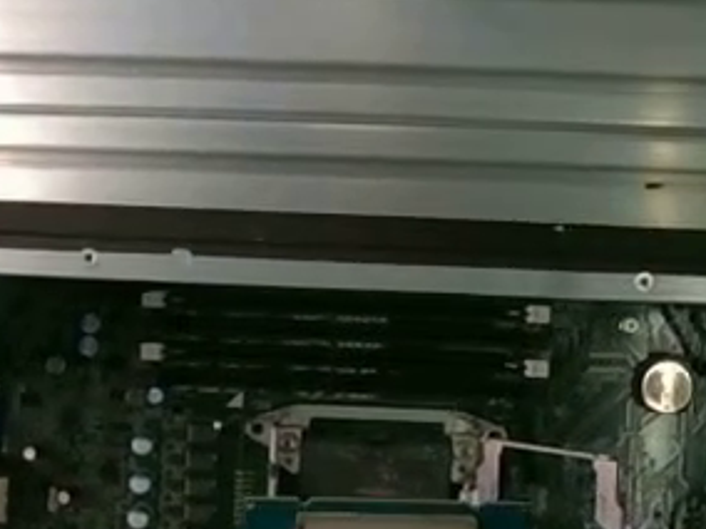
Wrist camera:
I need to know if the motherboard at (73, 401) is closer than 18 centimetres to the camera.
No

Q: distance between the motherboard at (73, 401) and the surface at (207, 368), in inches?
2.2 inches

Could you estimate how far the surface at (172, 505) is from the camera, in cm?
38.6 centimetres

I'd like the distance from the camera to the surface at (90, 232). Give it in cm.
24.2 centimetres

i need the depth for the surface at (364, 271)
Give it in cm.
24.3 centimetres

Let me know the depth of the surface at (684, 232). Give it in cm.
24.4 centimetres

